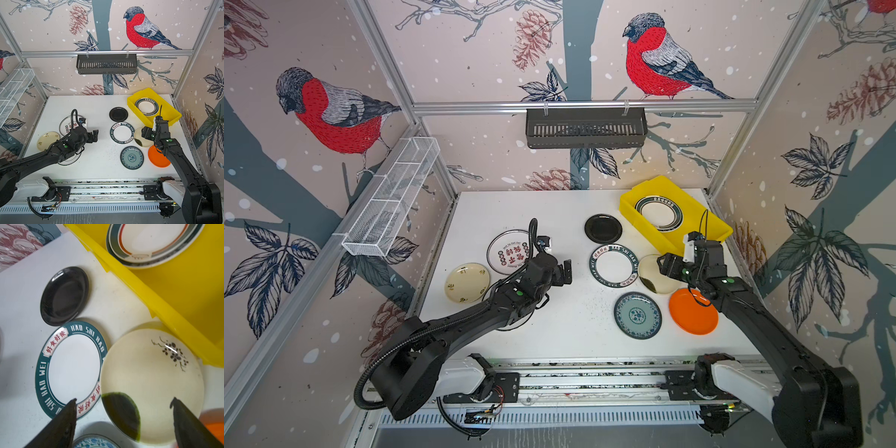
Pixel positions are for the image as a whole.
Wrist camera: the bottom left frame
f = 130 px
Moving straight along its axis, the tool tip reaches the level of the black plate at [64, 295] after 27.3 centimeters.
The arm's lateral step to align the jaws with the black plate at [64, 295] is 15.2 centimeters left.
